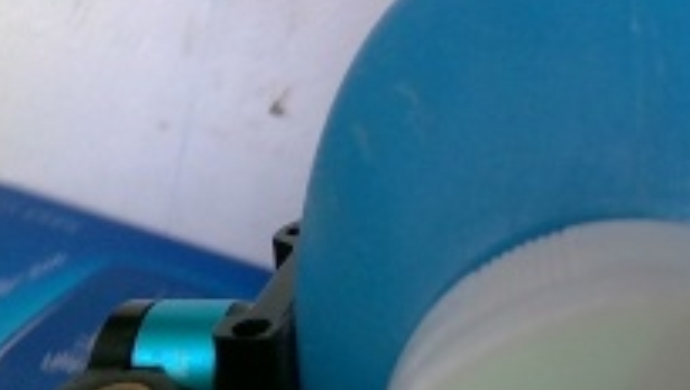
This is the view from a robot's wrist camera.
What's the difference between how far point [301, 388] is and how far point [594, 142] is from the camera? 2.1 cm
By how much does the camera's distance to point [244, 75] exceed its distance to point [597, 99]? 28.2 cm
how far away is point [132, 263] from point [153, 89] 8.5 cm
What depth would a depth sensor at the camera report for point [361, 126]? 9.8 cm
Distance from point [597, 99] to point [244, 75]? 29.5 cm
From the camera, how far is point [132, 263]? 35.7 cm
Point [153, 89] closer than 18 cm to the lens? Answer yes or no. no
